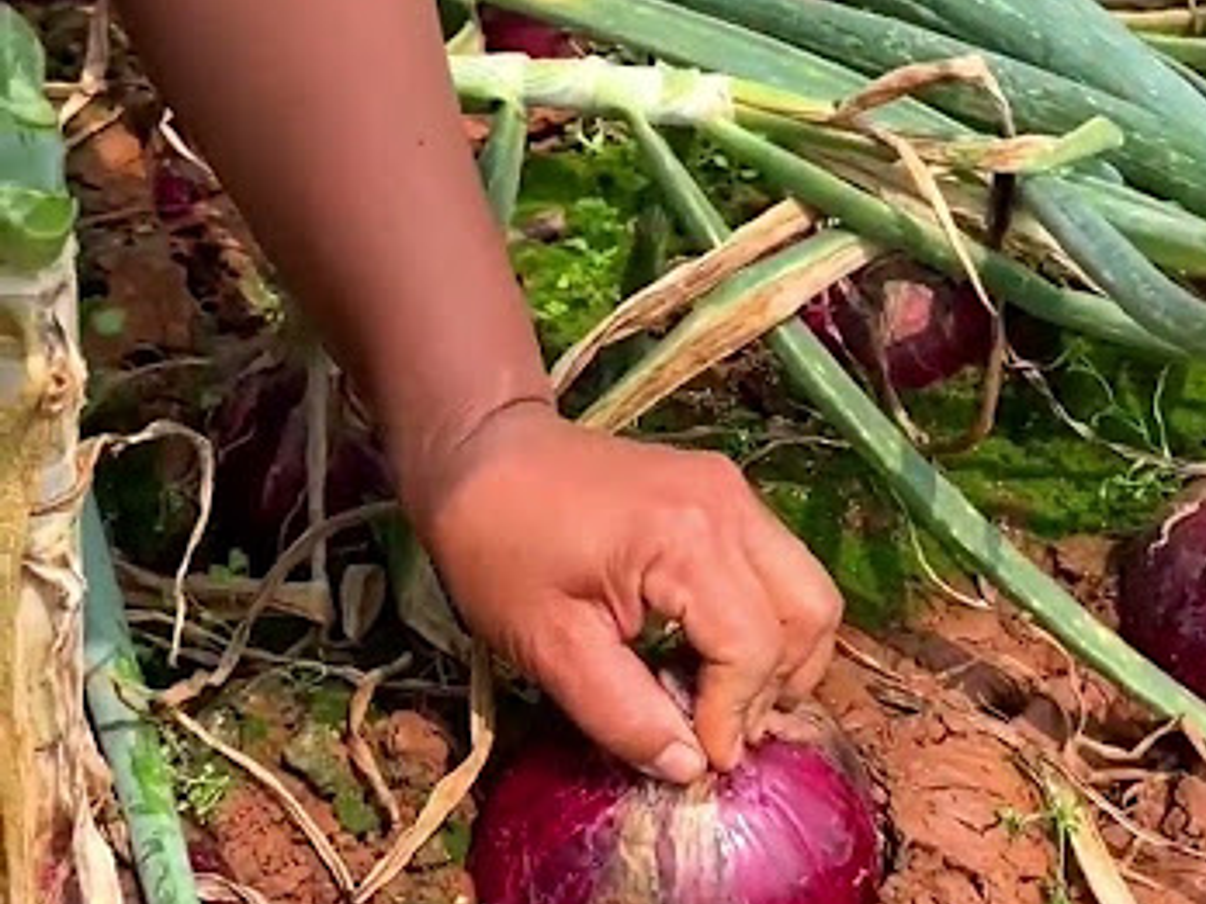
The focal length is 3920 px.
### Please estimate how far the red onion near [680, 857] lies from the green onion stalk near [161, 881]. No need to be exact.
Around 122 mm.

